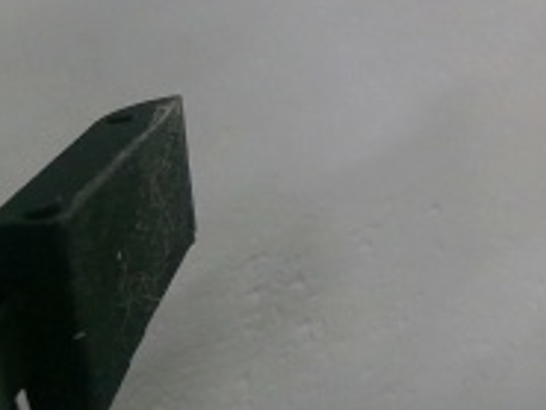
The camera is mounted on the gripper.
- Distance of the spot at pixel <87, 104> from the lens?
- 15.7cm from the camera.
- farther from camera: the spot at pixel <278, 337> or the spot at pixel <101, 205>?
- It would be the spot at pixel <278, 337>.
- The spot at pixel <36, 63>: more than 20cm from the lens or not?
- No
